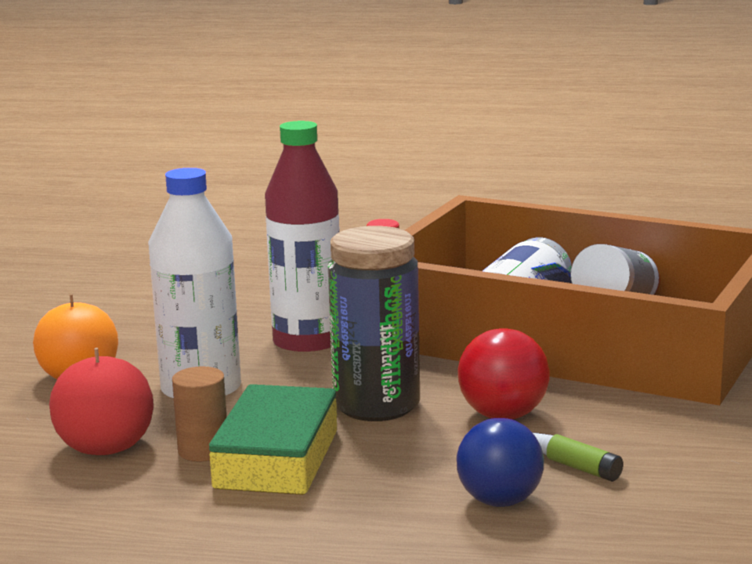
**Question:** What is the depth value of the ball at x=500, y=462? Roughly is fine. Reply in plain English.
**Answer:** The camera depth at the ball at x=500, y=462 is 91 centimetres.

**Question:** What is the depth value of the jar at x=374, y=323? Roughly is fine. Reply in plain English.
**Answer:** The camera depth at the jar at x=374, y=323 is 103 centimetres.

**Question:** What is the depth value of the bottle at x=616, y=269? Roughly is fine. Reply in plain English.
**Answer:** The camera depth at the bottle at x=616, y=269 is 114 centimetres.

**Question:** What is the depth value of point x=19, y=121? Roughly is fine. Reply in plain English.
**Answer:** The camera depth at point x=19, y=121 is 201 centimetres.

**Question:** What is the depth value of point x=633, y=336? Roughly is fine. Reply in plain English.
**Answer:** The camera depth at point x=633, y=336 is 109 centimetres.

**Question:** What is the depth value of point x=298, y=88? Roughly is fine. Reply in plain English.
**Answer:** The camera depth at point x=298, y=88 is 216 centimetres.

